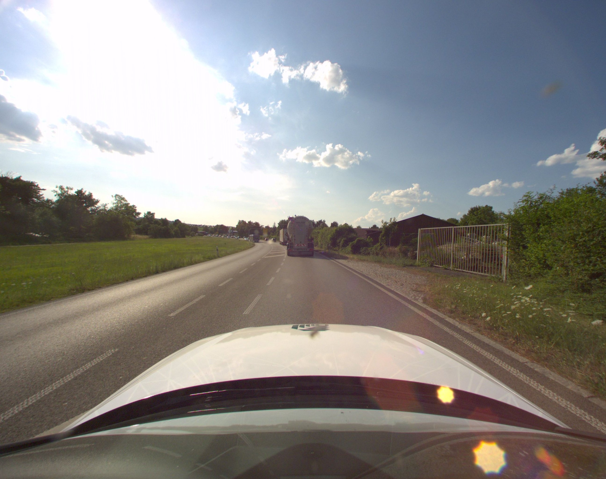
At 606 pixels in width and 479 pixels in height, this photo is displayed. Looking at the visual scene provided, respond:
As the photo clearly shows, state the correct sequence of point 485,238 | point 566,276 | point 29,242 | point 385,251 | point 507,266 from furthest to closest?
point 29,242
point 385,251
point 485,238
point 507,266
point 566,276

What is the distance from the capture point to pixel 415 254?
669 inches

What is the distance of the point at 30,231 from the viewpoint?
3964 cm

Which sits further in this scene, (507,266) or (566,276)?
(507,266)

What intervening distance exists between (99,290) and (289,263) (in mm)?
9213

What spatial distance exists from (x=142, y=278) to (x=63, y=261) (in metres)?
16.7

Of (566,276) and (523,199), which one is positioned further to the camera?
(523,199)

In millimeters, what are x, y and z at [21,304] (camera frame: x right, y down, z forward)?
(-7508, 1719, 5958)

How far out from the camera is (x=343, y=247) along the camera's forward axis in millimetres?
27462

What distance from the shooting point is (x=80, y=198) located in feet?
194

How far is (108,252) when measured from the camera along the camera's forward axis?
99.9 ft

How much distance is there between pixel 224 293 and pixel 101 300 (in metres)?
3.18

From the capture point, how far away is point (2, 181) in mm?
41280

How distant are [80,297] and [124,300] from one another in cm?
175

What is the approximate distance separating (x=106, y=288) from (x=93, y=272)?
16.6ft

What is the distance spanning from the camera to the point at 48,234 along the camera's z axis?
44.6 meters

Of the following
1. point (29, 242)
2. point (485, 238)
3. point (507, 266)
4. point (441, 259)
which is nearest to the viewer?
point (507, 266)

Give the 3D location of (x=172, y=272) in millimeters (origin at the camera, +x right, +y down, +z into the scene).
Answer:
(-6704, 1702, 11271)

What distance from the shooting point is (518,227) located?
30.4 ft

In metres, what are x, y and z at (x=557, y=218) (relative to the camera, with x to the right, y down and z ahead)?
(7.96, -0.63, 7.20)

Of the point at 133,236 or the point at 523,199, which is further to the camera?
the point at 133,236

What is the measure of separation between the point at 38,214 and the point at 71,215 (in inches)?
549

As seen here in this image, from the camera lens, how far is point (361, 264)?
14366mm
